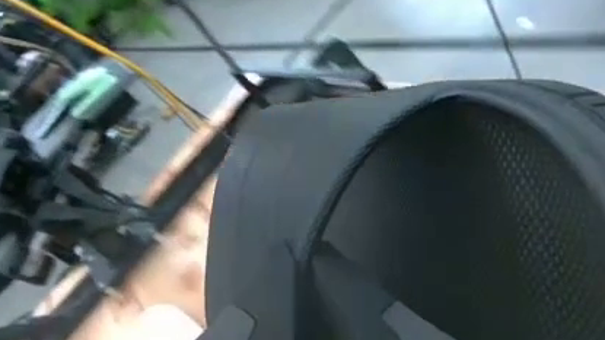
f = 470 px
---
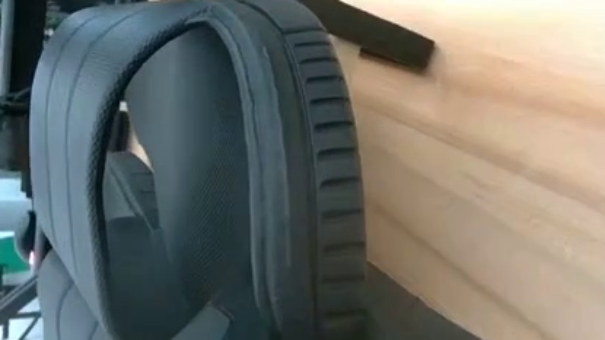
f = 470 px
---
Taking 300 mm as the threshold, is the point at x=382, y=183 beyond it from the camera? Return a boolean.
false
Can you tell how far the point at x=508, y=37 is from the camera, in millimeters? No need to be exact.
I'd say 154 mm.
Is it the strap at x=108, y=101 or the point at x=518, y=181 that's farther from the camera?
The point at x=518, y=181 is farther.
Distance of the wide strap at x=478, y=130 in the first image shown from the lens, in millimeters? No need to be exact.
Estimated at 121 mm.
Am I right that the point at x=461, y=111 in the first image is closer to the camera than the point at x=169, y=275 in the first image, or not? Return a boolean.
true
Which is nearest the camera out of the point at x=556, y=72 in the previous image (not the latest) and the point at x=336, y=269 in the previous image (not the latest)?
It's the point at x=336, y=269 in the previous image (not the latest).
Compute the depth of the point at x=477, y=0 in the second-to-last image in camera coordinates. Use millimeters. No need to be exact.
Around 2593 mm.
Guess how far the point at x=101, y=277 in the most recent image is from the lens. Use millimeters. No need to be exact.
108 mm or so.
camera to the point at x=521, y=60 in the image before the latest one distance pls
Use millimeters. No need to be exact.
2185 mm.
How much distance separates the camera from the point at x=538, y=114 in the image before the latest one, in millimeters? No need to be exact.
It's about 111 mm away.
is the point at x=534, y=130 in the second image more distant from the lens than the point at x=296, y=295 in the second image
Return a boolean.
true
